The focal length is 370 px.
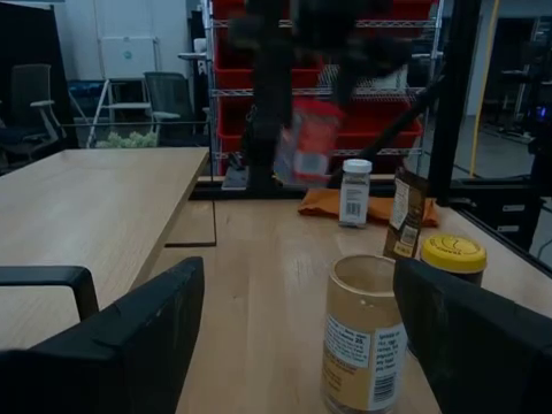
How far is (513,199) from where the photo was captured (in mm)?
777

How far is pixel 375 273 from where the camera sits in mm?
278

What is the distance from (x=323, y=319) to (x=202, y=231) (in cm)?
28.5

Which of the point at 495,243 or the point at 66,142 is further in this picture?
the point at 66,142

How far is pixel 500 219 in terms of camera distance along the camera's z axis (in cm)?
78.3

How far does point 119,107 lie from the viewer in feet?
15.388

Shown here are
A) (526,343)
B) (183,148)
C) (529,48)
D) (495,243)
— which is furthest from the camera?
(529,48)

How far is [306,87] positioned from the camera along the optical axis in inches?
79.45

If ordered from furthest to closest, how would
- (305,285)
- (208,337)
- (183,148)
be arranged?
(183,148)
(305,285)
(208,337)

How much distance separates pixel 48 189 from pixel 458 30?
695mm

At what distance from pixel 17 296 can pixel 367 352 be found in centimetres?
20.4

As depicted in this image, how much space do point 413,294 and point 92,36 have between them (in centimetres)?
534.5

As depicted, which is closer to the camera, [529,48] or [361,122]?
[361,122]

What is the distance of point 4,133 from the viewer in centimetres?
325.1

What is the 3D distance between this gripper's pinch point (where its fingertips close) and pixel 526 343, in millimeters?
59

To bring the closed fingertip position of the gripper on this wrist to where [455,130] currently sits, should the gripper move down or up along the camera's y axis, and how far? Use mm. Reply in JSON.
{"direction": "up", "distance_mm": 168}

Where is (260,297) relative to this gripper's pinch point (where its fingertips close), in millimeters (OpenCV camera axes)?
(-26, 84, 318)

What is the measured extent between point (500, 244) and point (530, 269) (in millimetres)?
76

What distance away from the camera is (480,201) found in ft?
2.536

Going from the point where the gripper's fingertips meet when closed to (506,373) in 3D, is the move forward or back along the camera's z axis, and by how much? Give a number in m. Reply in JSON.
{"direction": "back", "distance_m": 0.044}

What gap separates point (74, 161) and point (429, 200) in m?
0.617

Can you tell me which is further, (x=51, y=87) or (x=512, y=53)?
(x=512, y=53)

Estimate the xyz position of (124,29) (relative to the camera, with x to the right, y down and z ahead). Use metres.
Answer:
(-1.833, -2.151, 4.451)

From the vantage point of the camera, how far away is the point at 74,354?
5.5cm

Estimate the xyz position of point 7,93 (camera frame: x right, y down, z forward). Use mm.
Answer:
(-2550, -1075, 3446)

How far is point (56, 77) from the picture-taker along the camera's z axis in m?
3.557

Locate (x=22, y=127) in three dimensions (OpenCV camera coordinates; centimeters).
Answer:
(-237.0, -74.6, 339.6)
